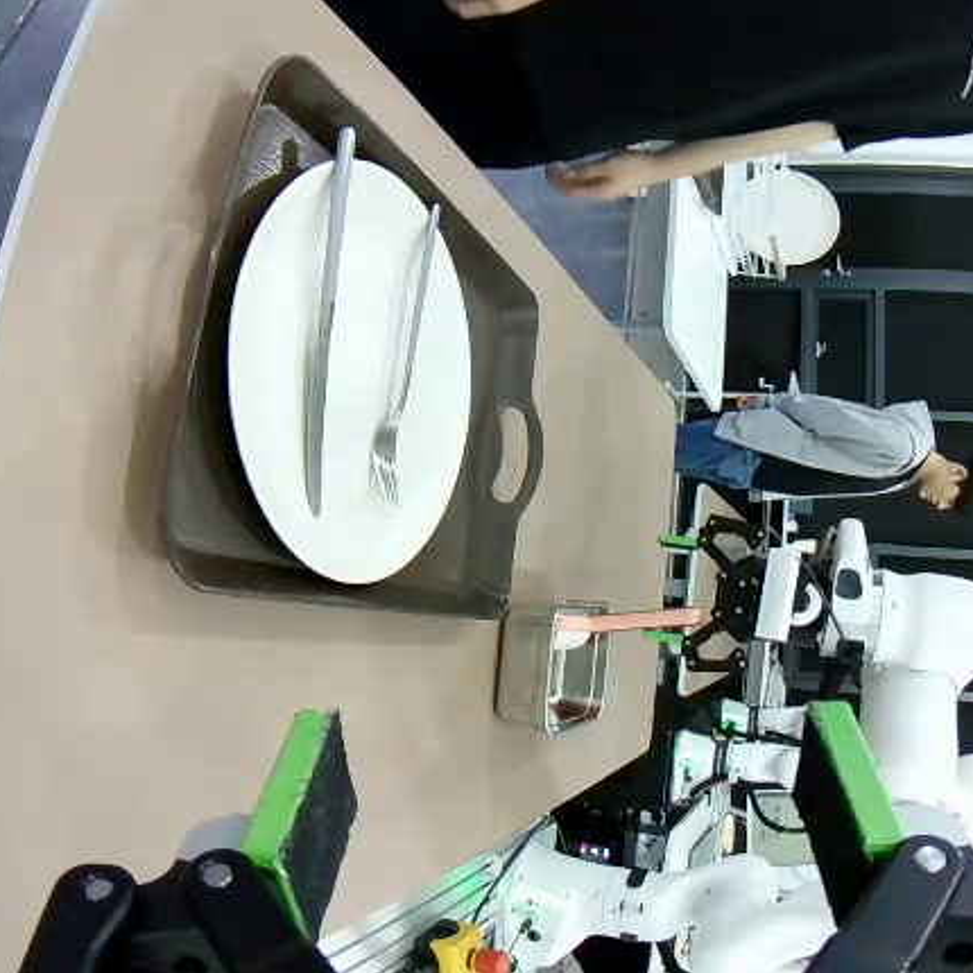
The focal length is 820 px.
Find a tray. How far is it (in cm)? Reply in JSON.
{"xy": [227, 548], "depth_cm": 40.4}
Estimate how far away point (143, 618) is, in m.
0.350
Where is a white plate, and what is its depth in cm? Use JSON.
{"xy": [363, 541], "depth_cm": 49.4}
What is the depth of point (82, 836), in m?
0.306
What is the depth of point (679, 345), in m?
1.568
